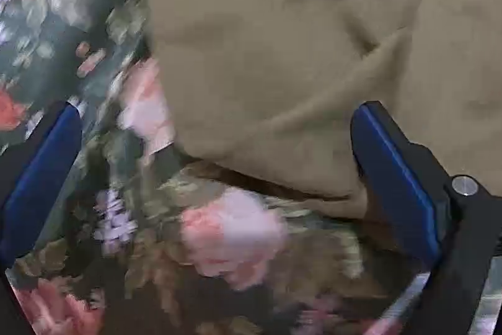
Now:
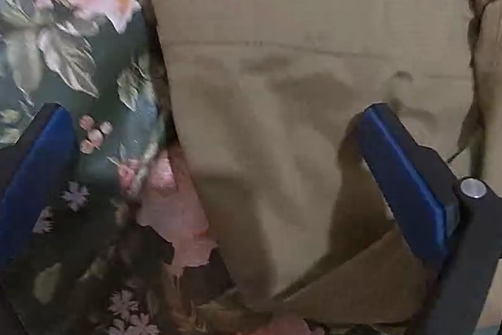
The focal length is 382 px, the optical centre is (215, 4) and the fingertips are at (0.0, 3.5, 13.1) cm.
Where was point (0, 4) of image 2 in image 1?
out of view
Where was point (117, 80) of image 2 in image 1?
[106, 21]
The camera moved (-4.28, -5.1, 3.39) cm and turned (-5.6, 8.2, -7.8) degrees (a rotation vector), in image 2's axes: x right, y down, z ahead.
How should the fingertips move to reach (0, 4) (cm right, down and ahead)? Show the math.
Same point in image 1: out of view, so can't triangulate
Estimated depth ≈ 13.9 cm
Right of the camera ≈ -8.8 cm
Down from the camera ≈ 0.0 cm
Offset = (right, down, depth) - fingertips = (-8.8, 0.0, 13.9) - (0.0, 3.5, 13.1) = (-8.8, -3.5, 0.8) cm
If I closed now, would that point be between the fingertips? no
